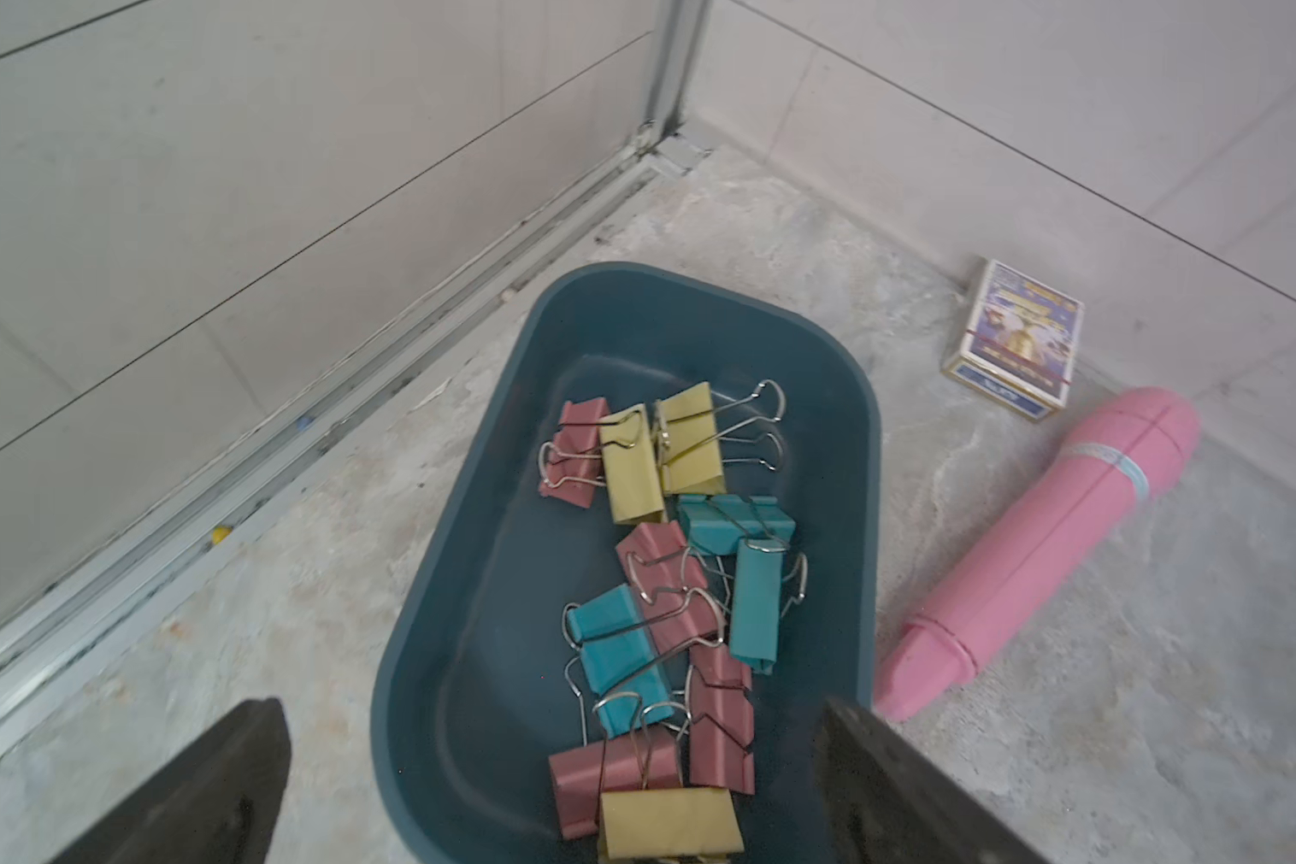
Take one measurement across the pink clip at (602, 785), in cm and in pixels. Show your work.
Physical span ~ 4.7 cm
Edges: (555, 799), (678, 764)
Span in pixels = sqrt((678 - 555)**2 + (799 - 764)**2) = 128 px
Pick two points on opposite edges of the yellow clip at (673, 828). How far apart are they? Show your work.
Physical span ~ 4.9 cm
Edges: (599, 828), (739, 828)
Span in pixels = 739 - 599 = 140 px
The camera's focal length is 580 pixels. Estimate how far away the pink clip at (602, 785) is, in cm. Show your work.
Distance from the camera = focal length * physical span / span in pixels = 580 * 4.7 / 128 = 21.3 cm
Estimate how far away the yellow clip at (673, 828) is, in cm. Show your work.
Distance from the camera = focal length * physical span / span in pixels = 580 * 4.9 / 140 = 20.3 cm
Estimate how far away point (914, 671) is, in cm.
24.0
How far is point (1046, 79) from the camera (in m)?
0.323
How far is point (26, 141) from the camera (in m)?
0.178
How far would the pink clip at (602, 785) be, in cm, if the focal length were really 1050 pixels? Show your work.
Distance from the camera = focal length * physical span / span in pixels = 1050 * 4.7 / 128 = 38.6 cm
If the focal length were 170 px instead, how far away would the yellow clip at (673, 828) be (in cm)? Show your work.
Distance from the camera = focal length * physical span / span in pixels = 170 * 4.9 / 140 = 6.0 cm
